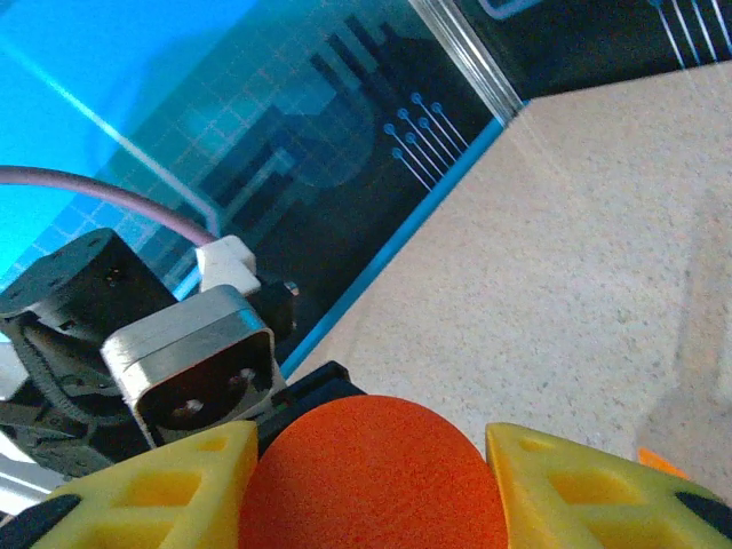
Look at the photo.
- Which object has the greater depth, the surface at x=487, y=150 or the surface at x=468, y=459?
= surface at x=487, y=150
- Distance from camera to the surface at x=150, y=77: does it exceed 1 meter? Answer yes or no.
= no
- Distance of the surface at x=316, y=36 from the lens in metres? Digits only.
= 0.700
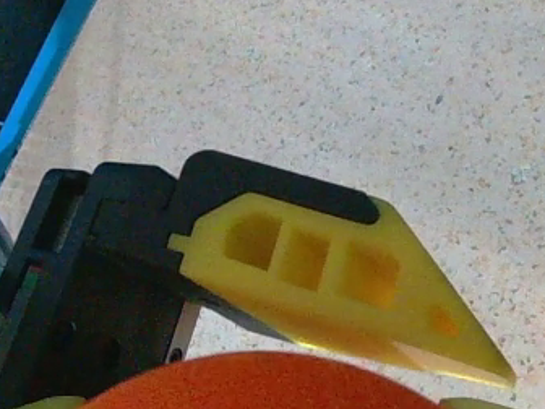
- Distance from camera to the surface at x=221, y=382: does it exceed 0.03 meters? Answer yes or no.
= yes
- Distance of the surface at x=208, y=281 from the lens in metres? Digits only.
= 0.118
